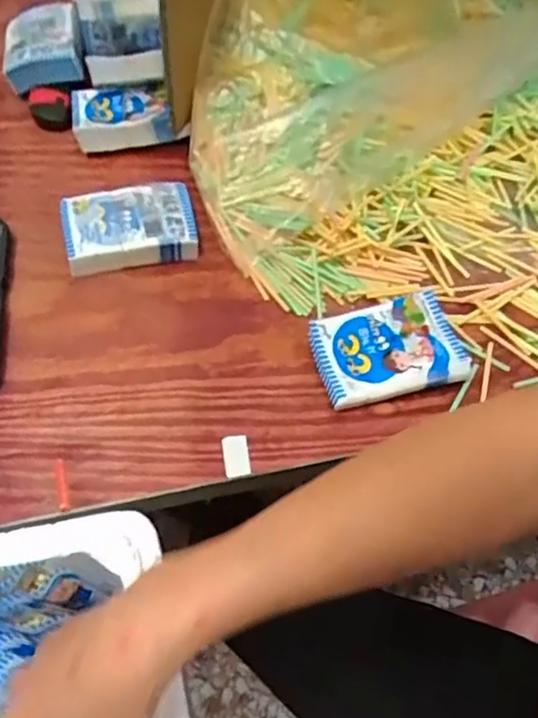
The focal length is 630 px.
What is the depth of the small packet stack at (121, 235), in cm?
52.2
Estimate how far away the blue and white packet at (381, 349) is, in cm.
47.6
